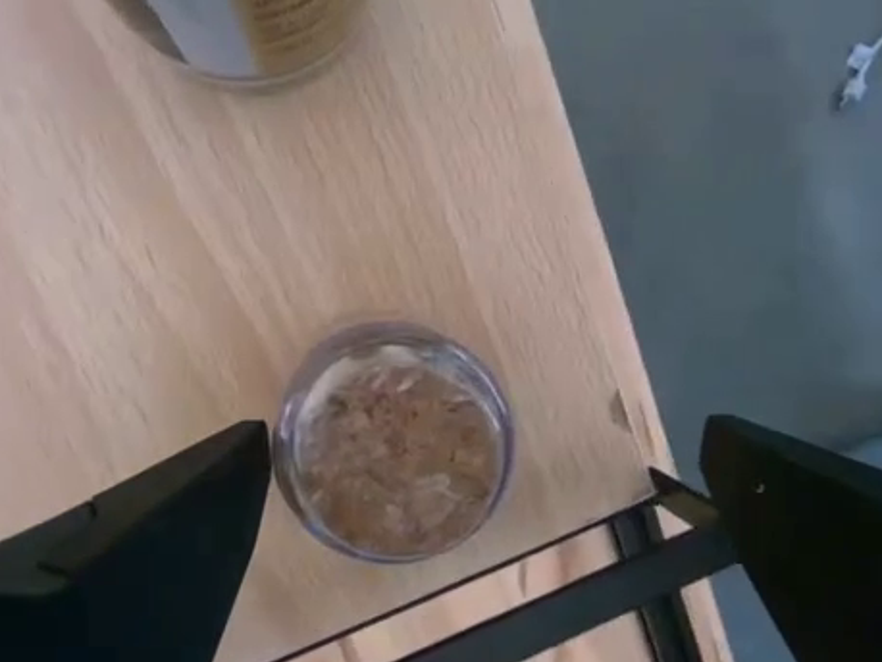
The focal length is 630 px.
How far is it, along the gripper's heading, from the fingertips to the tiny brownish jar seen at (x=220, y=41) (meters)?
0.022 meters
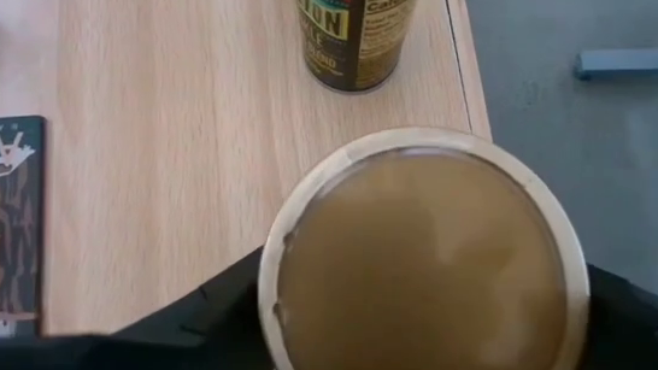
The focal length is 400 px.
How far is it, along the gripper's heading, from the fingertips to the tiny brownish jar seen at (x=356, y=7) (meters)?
0.054 meters
